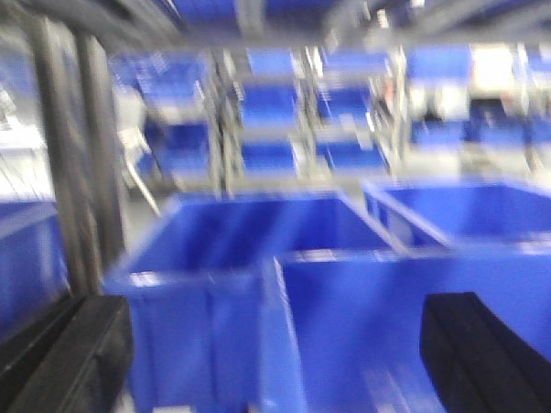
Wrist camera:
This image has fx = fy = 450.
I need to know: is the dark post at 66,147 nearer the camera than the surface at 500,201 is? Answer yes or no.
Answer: Yes
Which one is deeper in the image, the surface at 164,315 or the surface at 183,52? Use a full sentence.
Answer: Comparing the surface at 183,52 with the surface at 164,315, the object at greater depth is the surface at 183,52.
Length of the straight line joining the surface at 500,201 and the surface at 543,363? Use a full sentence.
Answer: The segment joining the surface at 500,201 and the surface at 543,363 has a length of 912mm.
